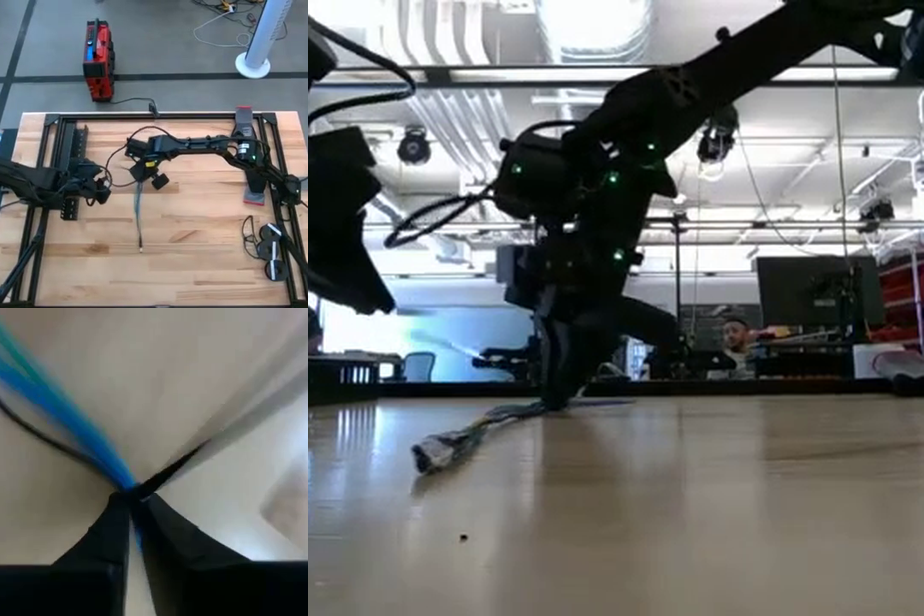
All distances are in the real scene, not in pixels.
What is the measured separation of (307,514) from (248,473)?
3.8 centimetres

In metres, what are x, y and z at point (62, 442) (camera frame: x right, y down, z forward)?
(-0.031, -0.007, 0.092)

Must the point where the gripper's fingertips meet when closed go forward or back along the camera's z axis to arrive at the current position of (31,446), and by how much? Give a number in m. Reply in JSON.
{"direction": "back", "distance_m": 0.023}

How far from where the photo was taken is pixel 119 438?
100 millimetres

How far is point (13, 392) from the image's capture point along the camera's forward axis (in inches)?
3.31

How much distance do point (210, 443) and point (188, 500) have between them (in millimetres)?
24

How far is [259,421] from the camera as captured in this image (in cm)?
12.0

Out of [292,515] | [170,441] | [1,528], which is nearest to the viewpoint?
[1,528]

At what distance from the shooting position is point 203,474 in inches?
4.49

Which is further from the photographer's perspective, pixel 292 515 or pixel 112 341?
pixel 292 515

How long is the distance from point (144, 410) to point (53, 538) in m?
0.056

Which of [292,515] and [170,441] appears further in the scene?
[292,515]

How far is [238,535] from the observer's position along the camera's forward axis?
4.88 inches

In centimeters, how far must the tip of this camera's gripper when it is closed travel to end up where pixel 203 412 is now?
4.4

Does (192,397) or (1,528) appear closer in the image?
(1,528)

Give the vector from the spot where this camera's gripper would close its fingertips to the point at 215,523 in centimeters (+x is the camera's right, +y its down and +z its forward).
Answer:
(2.9, 0.7, 0.9)

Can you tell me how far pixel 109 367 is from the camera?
95mm

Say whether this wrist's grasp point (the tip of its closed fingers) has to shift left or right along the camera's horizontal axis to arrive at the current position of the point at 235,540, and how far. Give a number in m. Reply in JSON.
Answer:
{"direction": "right", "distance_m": 0.039}

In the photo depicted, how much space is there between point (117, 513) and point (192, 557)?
0.029 metres

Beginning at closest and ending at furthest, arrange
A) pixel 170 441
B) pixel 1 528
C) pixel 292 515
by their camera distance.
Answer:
pixel 1 528
pixel 170 441
pixel 292 515

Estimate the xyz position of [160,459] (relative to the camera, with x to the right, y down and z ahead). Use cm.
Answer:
(0.2, -0.1, 10.6)

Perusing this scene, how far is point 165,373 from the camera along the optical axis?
0.338 feet

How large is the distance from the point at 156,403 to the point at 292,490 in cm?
7.4

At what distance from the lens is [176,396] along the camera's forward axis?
0.106 metres

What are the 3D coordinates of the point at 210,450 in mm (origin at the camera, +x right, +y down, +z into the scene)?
(22, -5, 114)

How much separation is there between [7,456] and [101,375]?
0.042 metres

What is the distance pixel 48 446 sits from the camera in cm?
9.0
